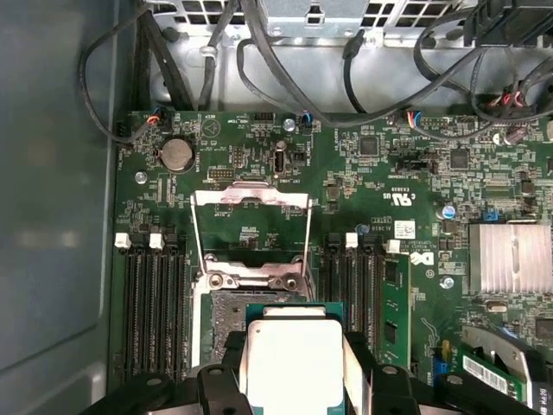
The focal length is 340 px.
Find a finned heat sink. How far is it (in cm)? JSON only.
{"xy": [510, 254], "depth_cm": 20.3}
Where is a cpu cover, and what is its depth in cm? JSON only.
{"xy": [251, 197], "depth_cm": 21.7}
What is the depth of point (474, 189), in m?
0.218
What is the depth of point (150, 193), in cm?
21.9
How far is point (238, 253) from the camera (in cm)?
21.6
